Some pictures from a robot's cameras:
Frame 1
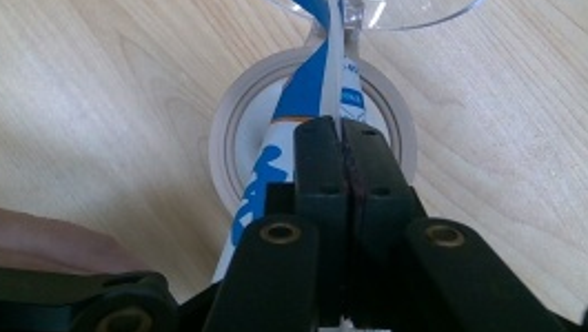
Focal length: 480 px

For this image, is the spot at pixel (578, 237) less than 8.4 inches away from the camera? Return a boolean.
false

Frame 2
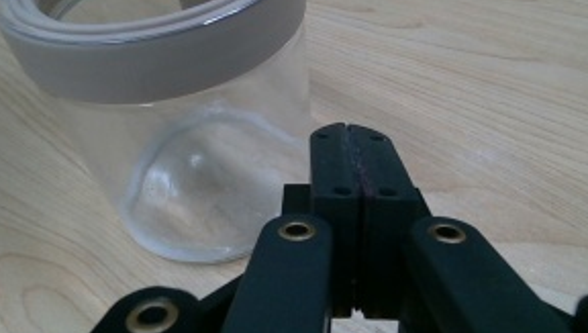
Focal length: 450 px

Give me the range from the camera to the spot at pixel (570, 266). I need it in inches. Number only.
5.8

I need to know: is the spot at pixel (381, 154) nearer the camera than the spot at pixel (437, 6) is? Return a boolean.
true

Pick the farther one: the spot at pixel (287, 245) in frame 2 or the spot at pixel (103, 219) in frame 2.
spot at pixel (103, 219) in frame 2

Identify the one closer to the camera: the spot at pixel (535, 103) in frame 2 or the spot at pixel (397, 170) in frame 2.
spot at pixel (397, 170) in frame 2

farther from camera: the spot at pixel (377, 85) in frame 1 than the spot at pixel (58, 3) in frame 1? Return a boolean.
false

